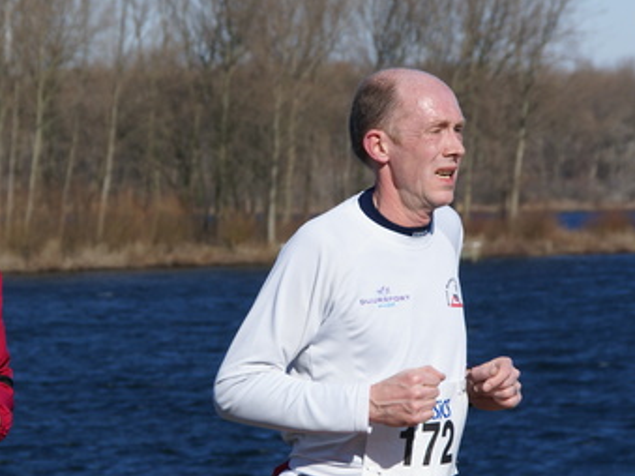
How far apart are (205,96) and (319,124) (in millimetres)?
4546

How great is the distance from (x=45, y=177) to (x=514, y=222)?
18977mm

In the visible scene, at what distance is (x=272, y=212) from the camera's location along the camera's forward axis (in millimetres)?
60036

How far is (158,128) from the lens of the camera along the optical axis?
65001mm

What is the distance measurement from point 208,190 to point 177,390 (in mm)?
35297

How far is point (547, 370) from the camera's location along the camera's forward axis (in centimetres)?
3396

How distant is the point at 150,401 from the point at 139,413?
52.5 inches

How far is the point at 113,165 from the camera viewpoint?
6714 cm

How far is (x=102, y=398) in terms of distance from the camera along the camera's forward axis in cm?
2962

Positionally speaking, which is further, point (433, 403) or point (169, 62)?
point (169, 62)

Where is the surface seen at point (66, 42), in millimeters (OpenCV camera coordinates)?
(-8948, -6977, 58382)

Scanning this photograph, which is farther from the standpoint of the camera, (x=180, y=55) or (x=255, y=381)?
(x=180, y=55)

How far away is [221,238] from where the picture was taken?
192ft

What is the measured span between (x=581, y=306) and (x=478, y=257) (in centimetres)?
1762

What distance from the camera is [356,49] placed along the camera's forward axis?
64829 mm

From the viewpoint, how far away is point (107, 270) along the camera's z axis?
185 feet

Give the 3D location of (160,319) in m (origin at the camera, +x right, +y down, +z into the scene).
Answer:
(-4.08, 2.11, 42.36)

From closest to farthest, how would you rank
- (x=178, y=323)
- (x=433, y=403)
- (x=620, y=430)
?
(x=433, y=403), (x=620, y=430), (x=178, y=323)

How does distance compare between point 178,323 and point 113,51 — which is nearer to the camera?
point 178,323

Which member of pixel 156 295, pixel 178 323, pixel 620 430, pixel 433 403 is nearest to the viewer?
pixel 433 403

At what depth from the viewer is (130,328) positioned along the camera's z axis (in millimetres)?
40231

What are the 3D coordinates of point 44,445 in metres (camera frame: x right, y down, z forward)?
(-4.15, 3.14, 24.77)

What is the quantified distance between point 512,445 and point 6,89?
37178 millimetres
